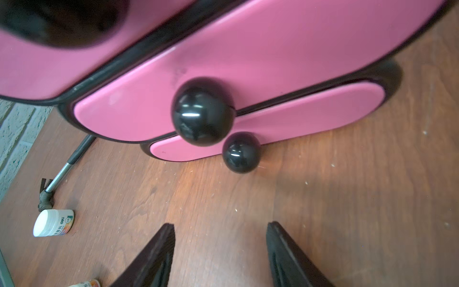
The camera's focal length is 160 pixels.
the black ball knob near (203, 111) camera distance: 6.6 centimetres
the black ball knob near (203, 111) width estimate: 2.9 centimetres
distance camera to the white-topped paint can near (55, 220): 23.1 centimetres
